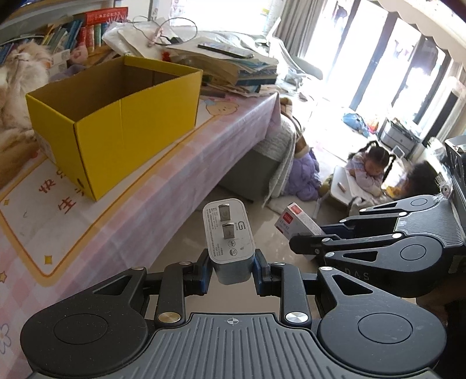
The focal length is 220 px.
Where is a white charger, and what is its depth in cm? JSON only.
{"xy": [229, 234], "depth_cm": 11.9}
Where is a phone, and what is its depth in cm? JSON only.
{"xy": [220, 47], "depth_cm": 52.4}
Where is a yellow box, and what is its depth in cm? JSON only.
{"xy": [101, 121], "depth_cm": 18.9}
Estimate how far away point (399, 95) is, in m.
2.615
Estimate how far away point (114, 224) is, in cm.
23.1
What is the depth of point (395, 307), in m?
0.053
